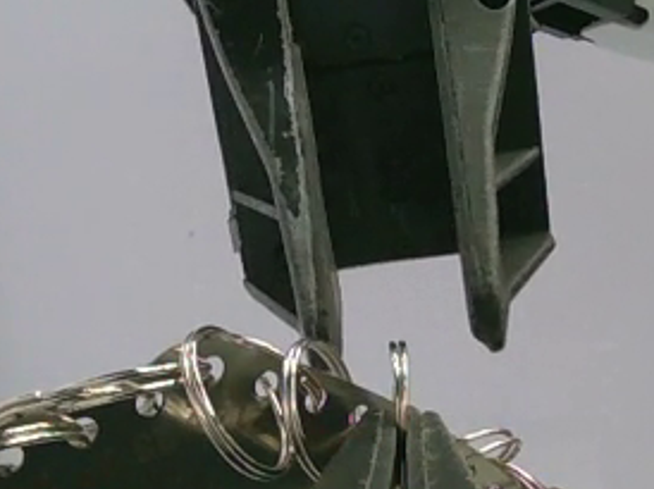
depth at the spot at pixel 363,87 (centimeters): 23.1
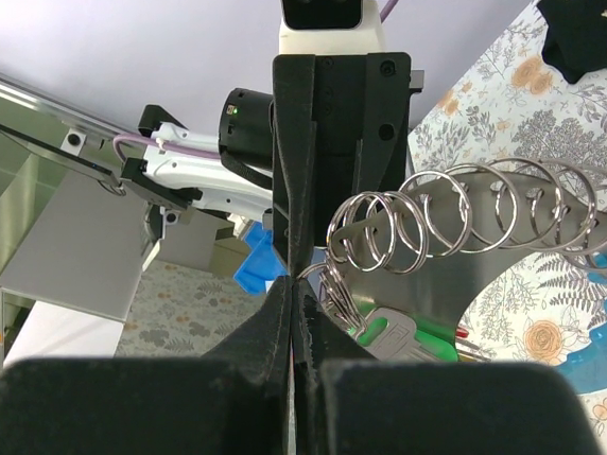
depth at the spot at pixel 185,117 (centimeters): 84.4
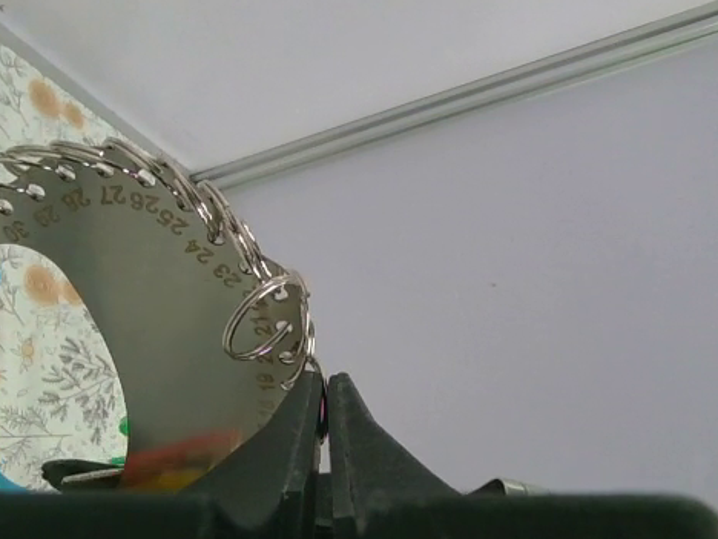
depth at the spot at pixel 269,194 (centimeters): 88.2
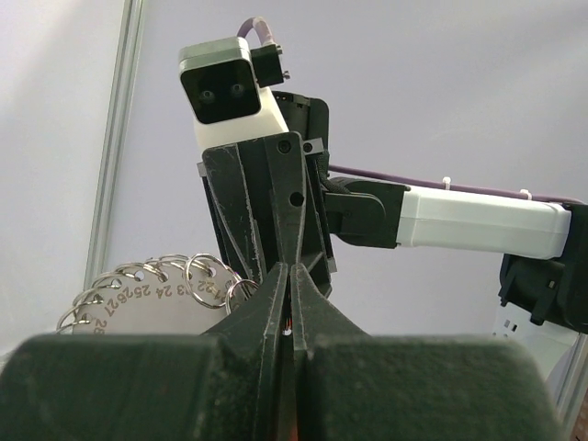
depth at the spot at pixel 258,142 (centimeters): 20.4
